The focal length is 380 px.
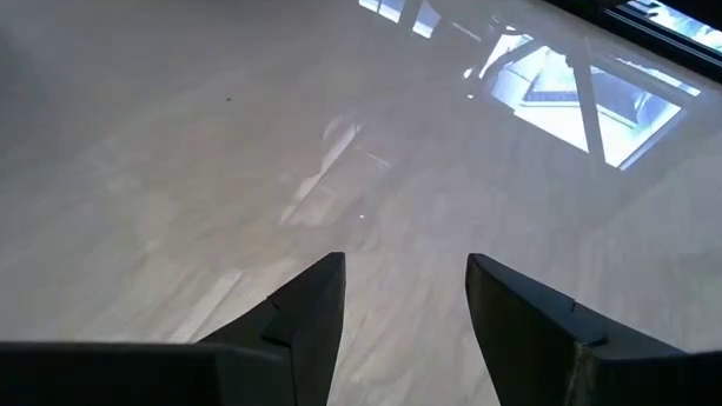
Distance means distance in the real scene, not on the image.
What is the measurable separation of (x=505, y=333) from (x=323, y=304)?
0.126 feet

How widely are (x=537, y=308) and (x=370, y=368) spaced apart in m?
0.100

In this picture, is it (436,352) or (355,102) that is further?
(355,102)

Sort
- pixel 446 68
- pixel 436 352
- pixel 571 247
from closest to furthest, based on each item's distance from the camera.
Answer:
1. pixel 436 352
2. pixel 571 247
3. pixel 446 68

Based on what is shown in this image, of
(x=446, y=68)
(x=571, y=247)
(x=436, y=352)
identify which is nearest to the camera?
(x=436, y=352)

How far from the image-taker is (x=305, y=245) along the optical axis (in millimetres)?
180

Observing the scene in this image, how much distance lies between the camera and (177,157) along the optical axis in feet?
0.620

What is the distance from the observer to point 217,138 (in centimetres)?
20.4

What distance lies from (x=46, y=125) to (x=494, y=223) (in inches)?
9.32

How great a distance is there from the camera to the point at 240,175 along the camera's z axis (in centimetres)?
19.4

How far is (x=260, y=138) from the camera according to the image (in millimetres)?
214

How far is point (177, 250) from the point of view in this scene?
16.0cm

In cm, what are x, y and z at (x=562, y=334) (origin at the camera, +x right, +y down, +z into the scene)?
(3.2, 2.1, 6.1)

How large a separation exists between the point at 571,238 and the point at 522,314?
0.194m

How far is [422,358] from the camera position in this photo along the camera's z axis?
16.2 centimetres

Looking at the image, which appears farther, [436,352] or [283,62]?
[283,62]

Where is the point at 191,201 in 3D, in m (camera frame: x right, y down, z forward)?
(-0.079, -0.001, 0.176)

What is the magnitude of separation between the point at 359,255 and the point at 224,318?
0.067 metres

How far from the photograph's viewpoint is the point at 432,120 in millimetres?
273

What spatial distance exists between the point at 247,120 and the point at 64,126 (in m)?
0.087

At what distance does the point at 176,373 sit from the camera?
0.035m

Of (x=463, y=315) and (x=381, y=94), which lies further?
(x=381, y=94)

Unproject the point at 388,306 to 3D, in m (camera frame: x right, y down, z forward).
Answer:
(0.012, 0.047, 0.172)
